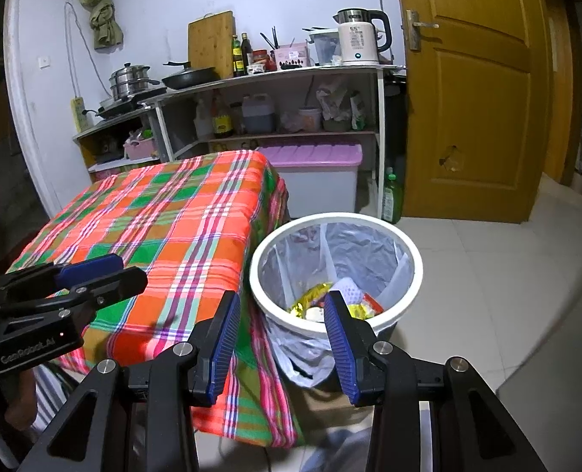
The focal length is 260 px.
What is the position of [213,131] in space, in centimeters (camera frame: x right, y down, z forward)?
(-43.7, -59.4, 137.0)

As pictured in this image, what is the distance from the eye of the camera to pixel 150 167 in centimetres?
66.2

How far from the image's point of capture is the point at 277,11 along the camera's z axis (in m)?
1.01

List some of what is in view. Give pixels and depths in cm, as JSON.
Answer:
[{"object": "purple-lidded box", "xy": [316, 160], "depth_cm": 110.5}, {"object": "trash", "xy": [311, 297], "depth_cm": 46.8}, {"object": "shelf", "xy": [282, 75], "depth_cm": 91.6}]

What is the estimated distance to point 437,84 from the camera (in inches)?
32.83

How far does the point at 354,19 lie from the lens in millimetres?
694

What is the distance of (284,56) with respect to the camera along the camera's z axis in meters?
0.97

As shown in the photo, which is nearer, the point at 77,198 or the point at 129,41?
the point at 77,198

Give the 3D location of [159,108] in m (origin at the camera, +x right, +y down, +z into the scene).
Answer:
(-0.626, -0.614, 1.034)

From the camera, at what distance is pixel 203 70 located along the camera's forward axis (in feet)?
3.50

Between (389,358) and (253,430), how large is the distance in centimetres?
18.8

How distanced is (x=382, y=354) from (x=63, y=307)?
14.8 centimetres

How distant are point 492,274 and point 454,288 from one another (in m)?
0.23

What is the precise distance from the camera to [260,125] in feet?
4.27

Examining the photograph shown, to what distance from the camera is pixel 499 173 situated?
965mm

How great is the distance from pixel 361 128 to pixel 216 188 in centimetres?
96.8

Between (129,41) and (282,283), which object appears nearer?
(282,283)

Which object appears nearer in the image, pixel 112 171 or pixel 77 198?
pixel 77 198
